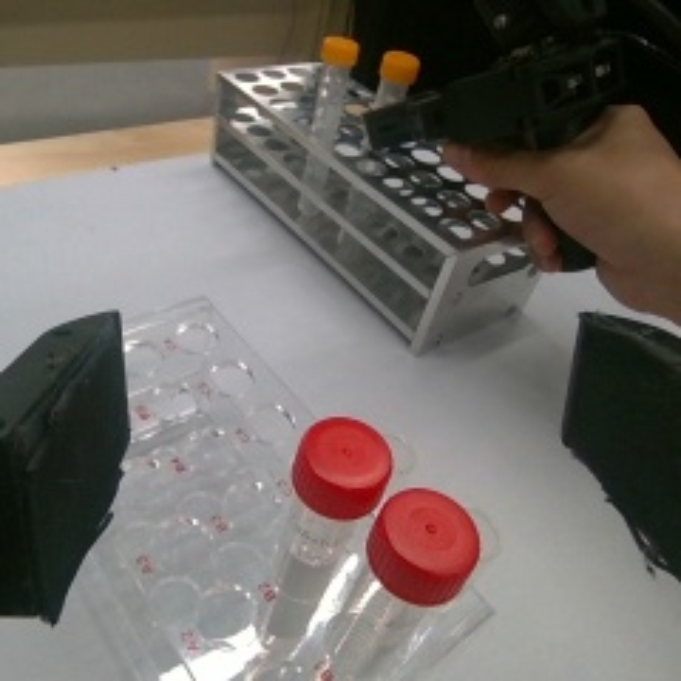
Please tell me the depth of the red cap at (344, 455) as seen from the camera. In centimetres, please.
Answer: 13.2
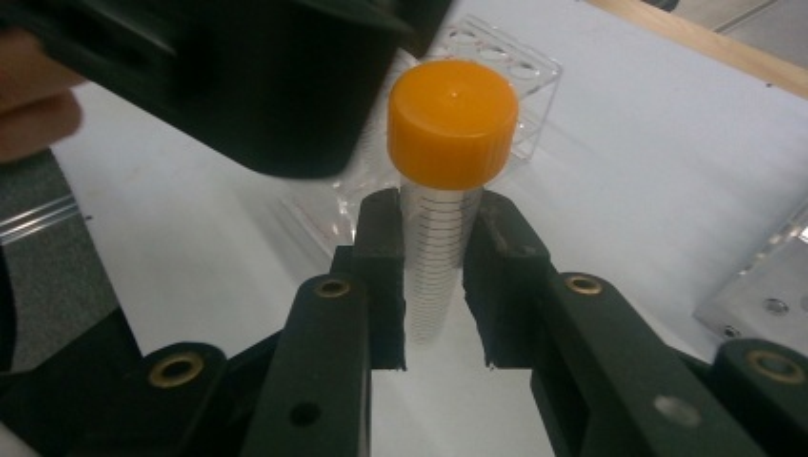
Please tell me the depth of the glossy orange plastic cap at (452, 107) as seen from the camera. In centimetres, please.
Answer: 5.7
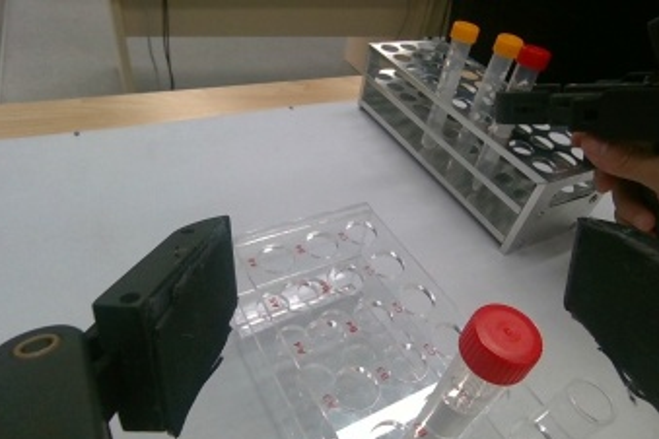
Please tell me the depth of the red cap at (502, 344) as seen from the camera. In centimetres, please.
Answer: 11.3
